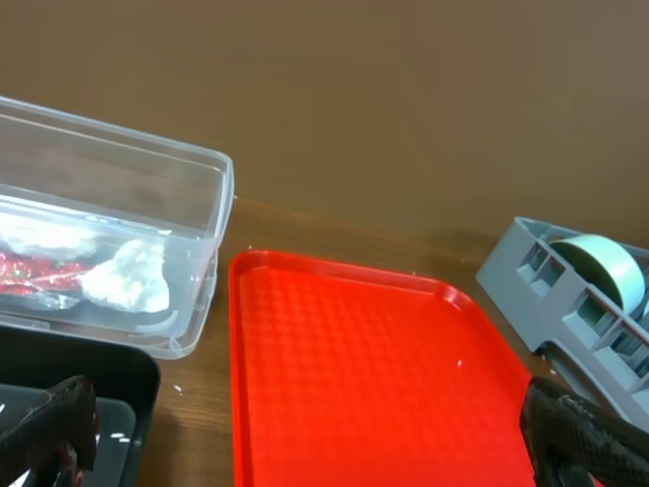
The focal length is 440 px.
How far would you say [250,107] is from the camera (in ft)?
1.790

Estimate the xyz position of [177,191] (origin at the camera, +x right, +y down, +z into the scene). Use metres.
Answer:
(-0.149, -0.053, 0.441)

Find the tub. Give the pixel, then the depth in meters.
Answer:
(189, 161), 0.426 meters

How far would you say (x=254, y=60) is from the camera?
1.700 ft

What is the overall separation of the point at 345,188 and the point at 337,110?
0.359 feet

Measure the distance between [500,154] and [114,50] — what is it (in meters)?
0.513

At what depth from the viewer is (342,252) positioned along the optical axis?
55.9 cm

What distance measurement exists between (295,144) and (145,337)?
0.334 metres

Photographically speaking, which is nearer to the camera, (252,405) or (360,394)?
(252,405)

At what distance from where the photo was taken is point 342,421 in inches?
12.84

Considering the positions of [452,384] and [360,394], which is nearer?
[360,394]

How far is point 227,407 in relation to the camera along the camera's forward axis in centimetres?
30.6

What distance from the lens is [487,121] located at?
1.942ft

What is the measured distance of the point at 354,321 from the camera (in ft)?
1.435

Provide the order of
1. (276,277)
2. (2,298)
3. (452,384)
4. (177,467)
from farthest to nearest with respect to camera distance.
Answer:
(276,277), (452,384), (2,298), (177,467)

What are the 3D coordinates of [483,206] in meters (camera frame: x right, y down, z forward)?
(0.235, -0.055, 0.656)

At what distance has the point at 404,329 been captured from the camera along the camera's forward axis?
0.453 m

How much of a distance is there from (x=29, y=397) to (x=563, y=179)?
685 millimetres
